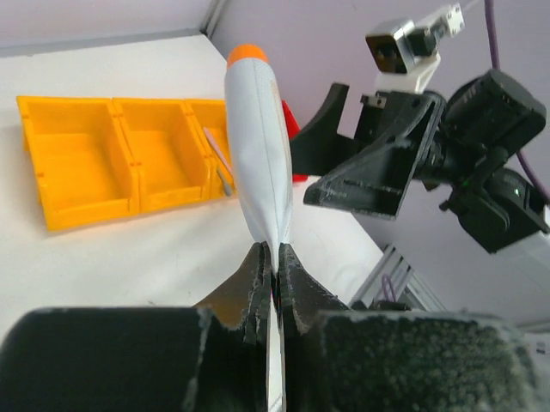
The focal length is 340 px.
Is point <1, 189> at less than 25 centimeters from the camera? no
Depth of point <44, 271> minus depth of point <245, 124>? Approximately 27 centimeters.
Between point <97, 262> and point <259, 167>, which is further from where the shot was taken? Probably point <97, 262>.
